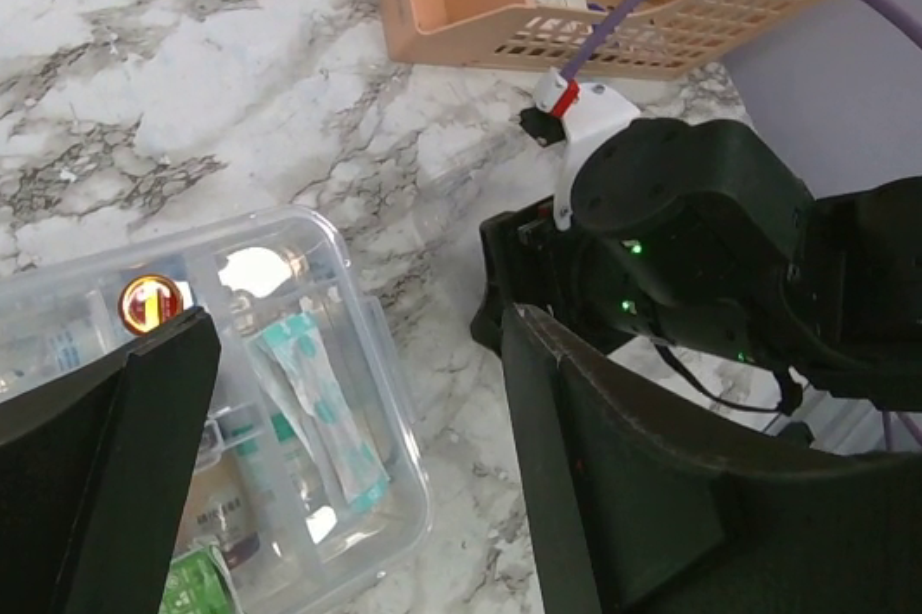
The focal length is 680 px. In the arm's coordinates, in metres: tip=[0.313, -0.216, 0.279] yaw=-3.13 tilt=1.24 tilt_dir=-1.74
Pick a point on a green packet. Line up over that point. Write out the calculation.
Green packet: pixel (201, 607)
Spot straight below the gripper: (153, 407)
Offset right in the image ≈ 0.004 m
Offset up in the image ≈ -0.079 m
Image right, in the arm's axes = (cos(yaw), sin(yaw)) = (cos(-3.13), sin(-3.13)) = (-1.000, -0.012)
Image up, in the arm's axes = (-sin(yaw), cos(yaw)) = (0.012, -1.000)
Move = offset right · image right + offset up · image up = 0.004 · (-1.000, -0.012) + (-0.079) · (0.012, -1.000) = (-0.005, 0.079) m
New position = tip + move = (0.313, -0.216) + (-0.005, 0.079) = (0.308, -0.137) m
Distance to move = √((-0.005)² + 0.079²) = 0.079 m
Already lined up (within 0.02 m)? 0.079 ≥ 0.02, so no
